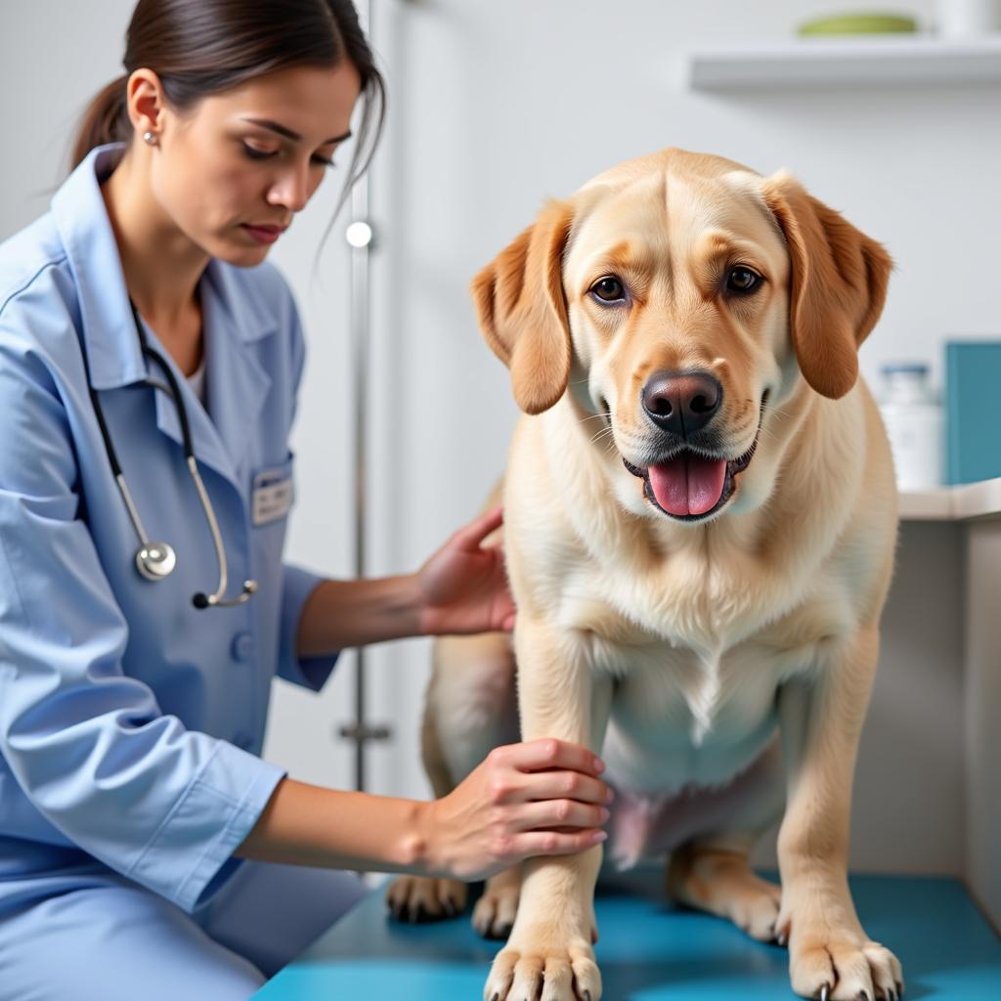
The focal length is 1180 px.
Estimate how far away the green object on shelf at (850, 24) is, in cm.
182.5
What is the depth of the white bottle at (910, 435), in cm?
169.6
